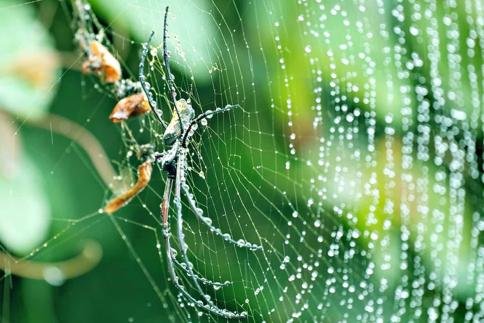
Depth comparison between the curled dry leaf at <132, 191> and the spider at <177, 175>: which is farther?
The curled dry leaf
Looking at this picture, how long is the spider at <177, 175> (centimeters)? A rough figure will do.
9 centimeters
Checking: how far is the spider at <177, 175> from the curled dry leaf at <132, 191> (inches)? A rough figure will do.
2 inches
